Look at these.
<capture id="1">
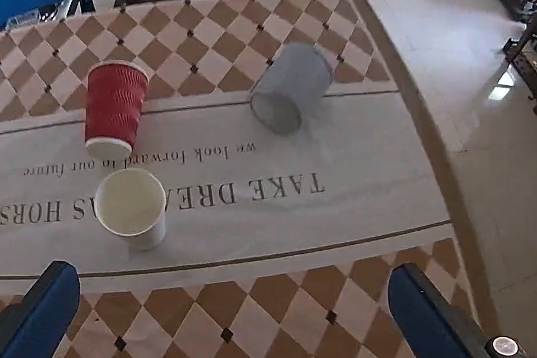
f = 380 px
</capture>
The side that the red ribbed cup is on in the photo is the left.
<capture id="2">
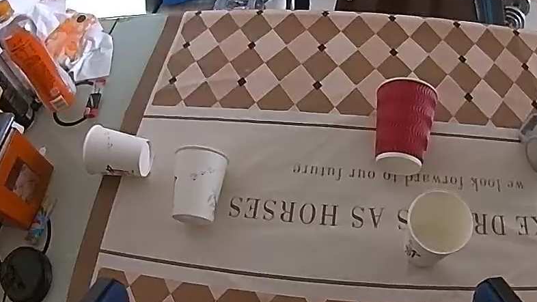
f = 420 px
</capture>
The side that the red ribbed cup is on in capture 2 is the right.
